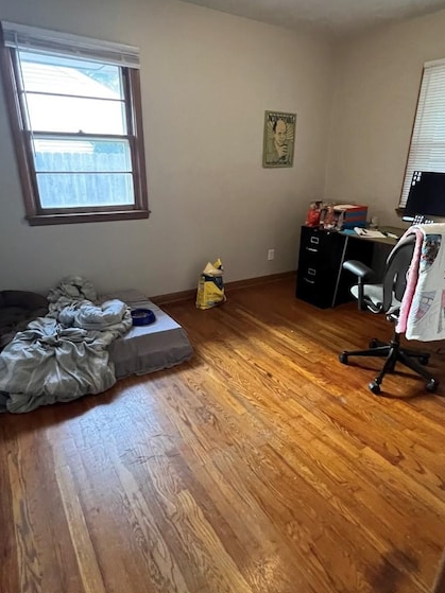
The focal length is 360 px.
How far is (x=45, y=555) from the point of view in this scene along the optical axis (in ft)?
4.30

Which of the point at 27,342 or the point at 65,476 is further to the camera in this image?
the point at 27,342

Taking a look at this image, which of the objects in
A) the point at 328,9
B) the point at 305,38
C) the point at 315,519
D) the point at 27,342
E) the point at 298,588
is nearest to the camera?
the point at 298,588

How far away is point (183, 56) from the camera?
10.00 feet

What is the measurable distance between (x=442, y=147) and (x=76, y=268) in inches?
133

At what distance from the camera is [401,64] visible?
10.8 ft

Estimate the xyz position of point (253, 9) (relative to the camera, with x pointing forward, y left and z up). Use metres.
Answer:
(3.02, -0.26, 2.43)

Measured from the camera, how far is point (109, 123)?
2957 millimetres

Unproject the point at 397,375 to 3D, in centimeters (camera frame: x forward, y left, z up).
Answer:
(242, -121, -54)

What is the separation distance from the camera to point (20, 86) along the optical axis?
8.42 ft

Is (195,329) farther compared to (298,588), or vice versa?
(195,329)

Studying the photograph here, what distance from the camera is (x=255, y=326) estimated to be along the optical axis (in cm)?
314

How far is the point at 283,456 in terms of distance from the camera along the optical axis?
1.75 meters

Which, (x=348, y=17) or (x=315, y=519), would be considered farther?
(x=348, y=17)

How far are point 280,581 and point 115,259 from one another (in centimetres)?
268

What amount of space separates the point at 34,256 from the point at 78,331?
3.14ft

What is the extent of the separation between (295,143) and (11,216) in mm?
2879

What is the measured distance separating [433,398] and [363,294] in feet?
2.52

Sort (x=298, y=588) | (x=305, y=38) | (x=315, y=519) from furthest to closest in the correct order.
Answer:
(x=305, y=38) → (x=315, y=519) → (x=298, y=588)

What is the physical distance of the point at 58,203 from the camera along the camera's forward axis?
292 centimetres

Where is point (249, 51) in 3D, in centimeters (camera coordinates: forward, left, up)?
(332, -25, 228)

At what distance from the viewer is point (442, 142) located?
10.2ft

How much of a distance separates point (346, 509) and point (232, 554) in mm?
519
